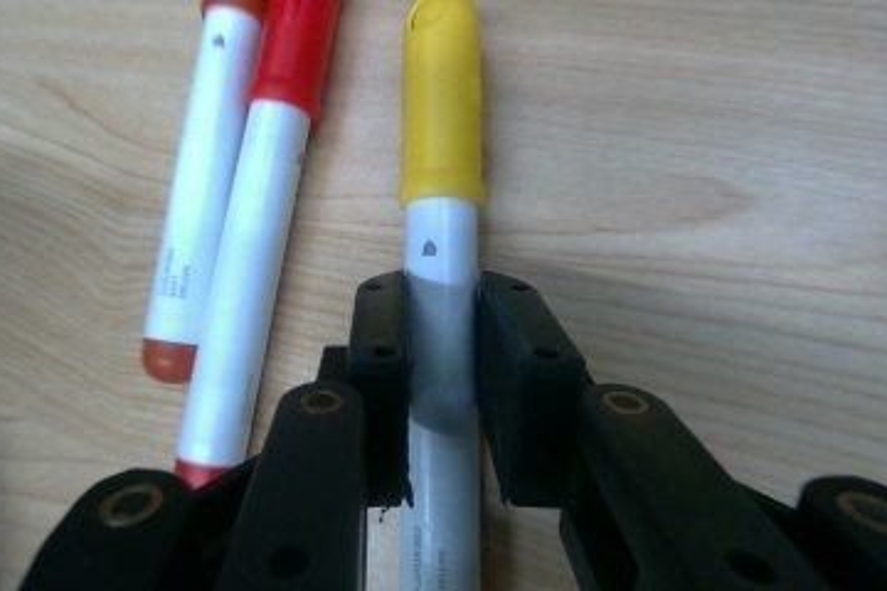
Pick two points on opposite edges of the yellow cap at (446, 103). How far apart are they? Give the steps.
Actual span ≈ 1.3 cm
Endpoints: (405, 103), (479, 103)
Apparent span = 479 − 405 = 74 px
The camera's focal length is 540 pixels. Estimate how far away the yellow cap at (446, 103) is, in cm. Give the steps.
Depth = focal length × actual span / apparent span = 540 × 1.3 / 74 = 9.5 cm
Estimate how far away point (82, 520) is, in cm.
5.5
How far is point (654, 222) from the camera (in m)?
0.110
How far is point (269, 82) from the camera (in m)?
0.121
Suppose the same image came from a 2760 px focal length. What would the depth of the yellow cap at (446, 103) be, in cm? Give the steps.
Depth = focal length × actual span / apparent span = 2760 × 1.3 / 74 = 48.5 cm
